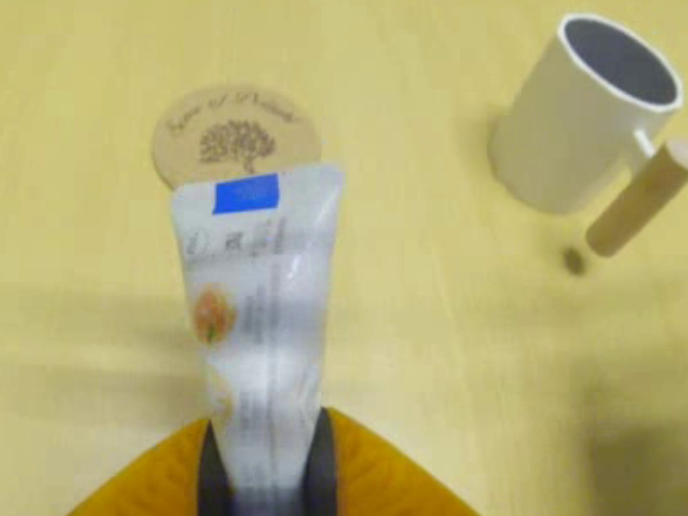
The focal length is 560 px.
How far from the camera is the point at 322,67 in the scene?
0.36m

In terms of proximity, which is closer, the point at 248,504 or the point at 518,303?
the point at 248,504

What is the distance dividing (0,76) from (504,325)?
14.31 inches

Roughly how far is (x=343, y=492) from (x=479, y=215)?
237 millimetres

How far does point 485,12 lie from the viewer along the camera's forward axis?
1.451 feet

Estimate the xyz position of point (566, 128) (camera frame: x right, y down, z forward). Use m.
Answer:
(0.128, -0.079, 0.285)

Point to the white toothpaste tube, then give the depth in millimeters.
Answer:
(260, 307), 113 millimeters

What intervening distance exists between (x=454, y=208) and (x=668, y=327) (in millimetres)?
168

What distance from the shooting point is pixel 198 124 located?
309mm

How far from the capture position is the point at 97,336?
0.23m

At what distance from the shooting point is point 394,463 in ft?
0.42

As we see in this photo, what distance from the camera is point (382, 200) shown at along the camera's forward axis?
0.31m

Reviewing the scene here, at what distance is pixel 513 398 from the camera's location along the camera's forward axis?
25.9 cm

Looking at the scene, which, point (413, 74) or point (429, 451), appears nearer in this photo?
point (429, 451)

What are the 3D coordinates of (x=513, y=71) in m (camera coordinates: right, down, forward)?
(0.140, -0.164, 0.404)

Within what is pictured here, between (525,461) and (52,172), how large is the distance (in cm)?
30.3

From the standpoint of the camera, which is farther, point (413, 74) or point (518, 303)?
point (413, 74)

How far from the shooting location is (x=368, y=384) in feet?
0.81
